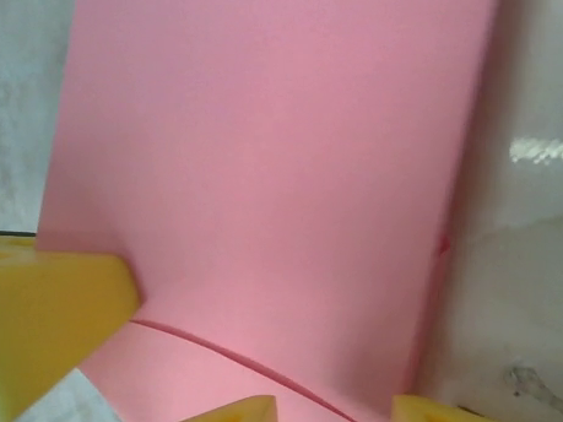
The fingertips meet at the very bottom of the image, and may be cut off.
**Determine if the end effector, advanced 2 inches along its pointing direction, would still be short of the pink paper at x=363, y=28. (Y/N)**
N.

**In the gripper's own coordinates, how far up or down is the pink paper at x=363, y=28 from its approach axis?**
Up: 2.7 inches.

